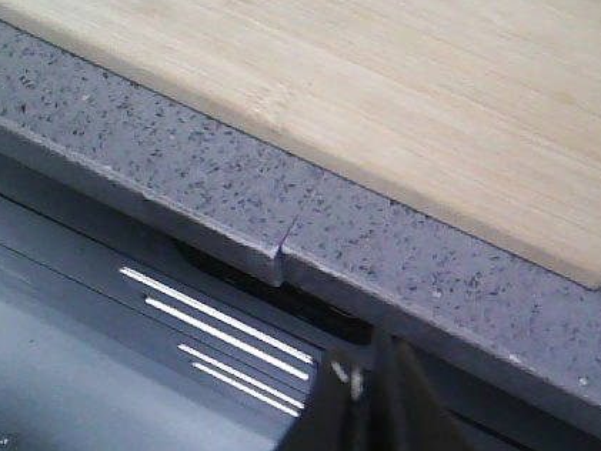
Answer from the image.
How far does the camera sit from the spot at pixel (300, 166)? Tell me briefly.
Around 0.285 m.
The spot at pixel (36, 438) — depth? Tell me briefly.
Close to 1.146 m.
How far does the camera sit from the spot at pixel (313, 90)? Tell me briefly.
Around 0.280 m.
